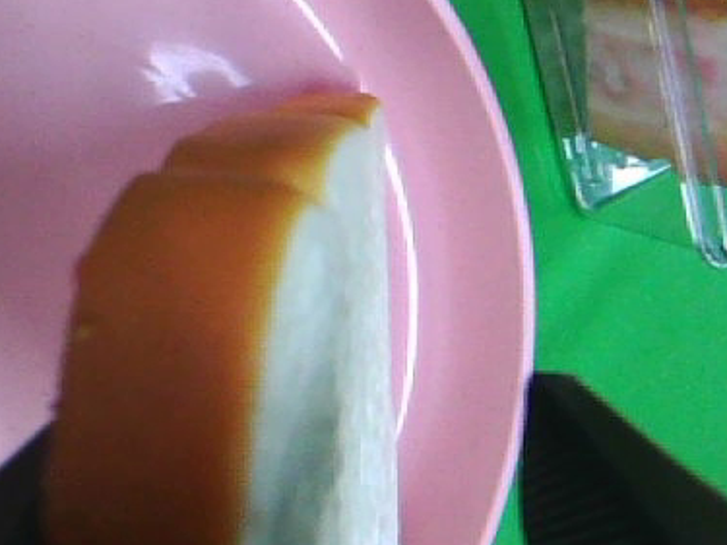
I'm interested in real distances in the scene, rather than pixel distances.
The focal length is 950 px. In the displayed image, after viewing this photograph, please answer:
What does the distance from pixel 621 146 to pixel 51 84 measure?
0.143 meters

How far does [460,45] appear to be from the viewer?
0.639 ft

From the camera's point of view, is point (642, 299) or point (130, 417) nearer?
point (130, 417)

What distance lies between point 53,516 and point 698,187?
18.3cm

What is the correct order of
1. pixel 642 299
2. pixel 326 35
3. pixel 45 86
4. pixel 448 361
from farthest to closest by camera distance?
pixel 642 299
pixel 448 361
pixel 326 35
pixel 45 86

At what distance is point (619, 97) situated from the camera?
236 millimetres

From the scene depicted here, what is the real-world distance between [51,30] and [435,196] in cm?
8.9

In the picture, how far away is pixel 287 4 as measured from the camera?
0.190 meters

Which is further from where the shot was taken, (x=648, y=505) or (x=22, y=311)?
(x=22, y=311)

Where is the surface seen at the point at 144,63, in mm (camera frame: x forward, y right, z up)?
(179, -42, 40)

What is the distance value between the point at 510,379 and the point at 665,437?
0.343ft

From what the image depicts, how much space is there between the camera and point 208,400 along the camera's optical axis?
74 millimetres

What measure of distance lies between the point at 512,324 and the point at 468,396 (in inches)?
0.78

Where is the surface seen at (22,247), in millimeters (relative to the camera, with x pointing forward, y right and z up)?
(175, -63, 5)

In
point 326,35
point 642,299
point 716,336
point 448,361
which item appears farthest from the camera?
point 716,336

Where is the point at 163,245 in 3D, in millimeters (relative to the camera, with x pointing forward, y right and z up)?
(76, -16, 2)

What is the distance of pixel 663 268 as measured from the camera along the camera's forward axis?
0.958ft

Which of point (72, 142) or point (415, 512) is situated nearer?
point (72, 142)

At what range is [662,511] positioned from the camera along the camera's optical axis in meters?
0.088

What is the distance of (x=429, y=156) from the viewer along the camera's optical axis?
0.209 m

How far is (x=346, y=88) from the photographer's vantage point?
19.9cm

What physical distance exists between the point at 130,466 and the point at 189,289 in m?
0.014

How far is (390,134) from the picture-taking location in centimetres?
20.7
